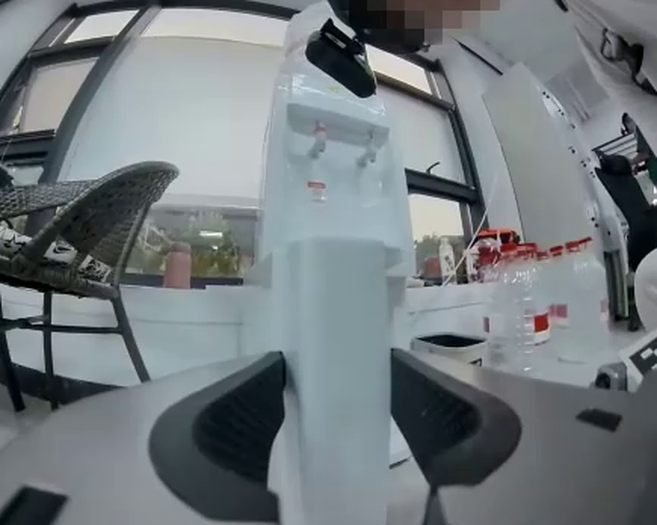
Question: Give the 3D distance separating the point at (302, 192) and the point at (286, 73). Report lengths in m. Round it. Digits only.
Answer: 0.41

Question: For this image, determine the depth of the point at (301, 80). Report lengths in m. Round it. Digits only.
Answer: 0.40

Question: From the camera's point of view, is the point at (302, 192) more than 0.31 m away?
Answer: Yes.

